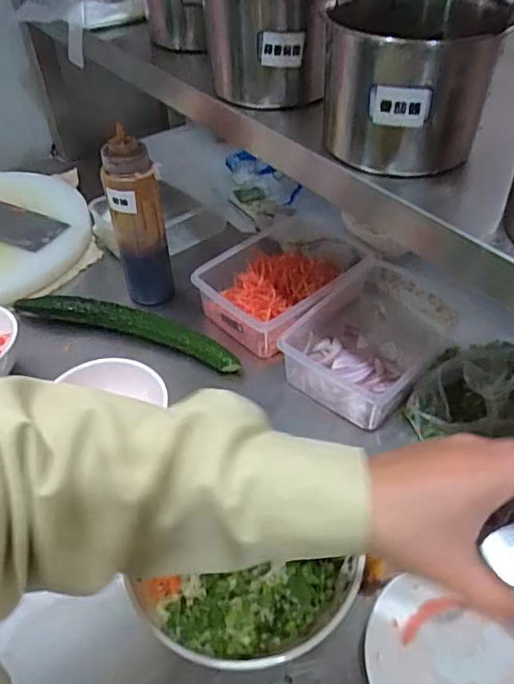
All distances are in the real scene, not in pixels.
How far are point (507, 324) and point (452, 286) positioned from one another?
0.303 feet

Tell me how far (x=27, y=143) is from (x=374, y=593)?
43.78 inches

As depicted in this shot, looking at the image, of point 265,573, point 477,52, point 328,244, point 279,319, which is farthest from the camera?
point 328,244

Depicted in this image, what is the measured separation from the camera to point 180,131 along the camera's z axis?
1218 millimetres

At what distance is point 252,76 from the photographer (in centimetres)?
57.9

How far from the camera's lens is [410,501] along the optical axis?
0.29 m

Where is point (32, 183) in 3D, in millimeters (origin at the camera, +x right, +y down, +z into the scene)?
(-410, -291, 1027)

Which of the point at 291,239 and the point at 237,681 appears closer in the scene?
the point at 237,681

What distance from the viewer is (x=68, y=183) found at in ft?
3.49

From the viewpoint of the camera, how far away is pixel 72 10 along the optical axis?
2.662 ft

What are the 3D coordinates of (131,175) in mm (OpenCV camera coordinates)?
(-151, -201, 677)

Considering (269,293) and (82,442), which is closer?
(82,442)

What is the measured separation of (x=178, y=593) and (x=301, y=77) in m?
0.50

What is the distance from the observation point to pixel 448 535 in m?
0.29

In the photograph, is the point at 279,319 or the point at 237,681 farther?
the point at 279,319

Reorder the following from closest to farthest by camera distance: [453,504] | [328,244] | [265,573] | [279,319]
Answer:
[453,504]
[265,573]
[279,319]
[328,244]

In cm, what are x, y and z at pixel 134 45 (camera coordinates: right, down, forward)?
(-17.0, -41.3, 78.0)

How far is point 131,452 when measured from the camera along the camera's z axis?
308 millimetres

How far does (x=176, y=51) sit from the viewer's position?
2.370ft

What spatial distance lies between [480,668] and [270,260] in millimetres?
551

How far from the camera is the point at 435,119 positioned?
45.6 centimetres

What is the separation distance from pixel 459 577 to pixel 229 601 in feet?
0.73

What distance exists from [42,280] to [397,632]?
0.71 meters
